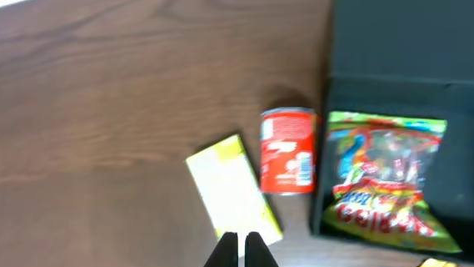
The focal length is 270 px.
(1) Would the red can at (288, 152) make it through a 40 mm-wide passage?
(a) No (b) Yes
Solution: a
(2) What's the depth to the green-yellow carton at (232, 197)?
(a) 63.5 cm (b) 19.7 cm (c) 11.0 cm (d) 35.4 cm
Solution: d
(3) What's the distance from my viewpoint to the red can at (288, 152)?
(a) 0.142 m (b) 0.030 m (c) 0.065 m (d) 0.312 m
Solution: d
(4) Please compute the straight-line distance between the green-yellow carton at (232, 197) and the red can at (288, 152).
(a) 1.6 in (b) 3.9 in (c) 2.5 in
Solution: b
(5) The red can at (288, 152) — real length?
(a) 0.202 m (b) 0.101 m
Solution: b
